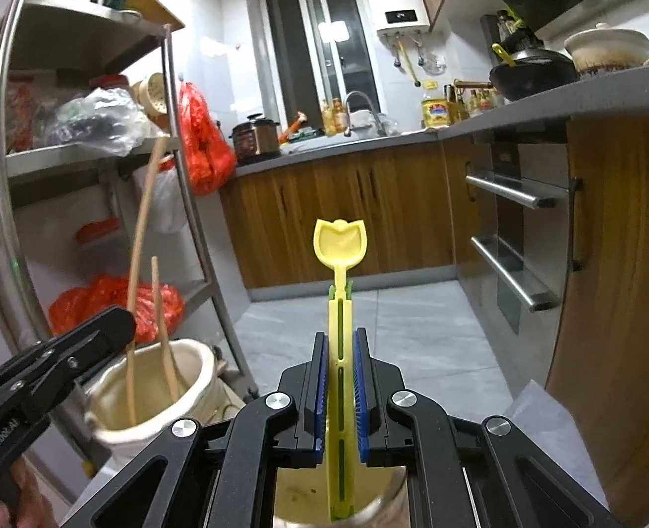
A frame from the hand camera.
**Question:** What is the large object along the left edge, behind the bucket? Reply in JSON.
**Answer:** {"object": "metal shelf rack"}

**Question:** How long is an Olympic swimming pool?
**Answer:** 50 metres

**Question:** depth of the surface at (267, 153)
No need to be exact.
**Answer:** 163cm

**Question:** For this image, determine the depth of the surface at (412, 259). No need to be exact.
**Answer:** 155cm

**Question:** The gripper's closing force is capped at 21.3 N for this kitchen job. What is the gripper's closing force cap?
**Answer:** The closing force is capped at 21.3 N.

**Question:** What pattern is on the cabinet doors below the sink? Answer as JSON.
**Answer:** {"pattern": "wood grain"}

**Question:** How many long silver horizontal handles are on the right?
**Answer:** Two handles

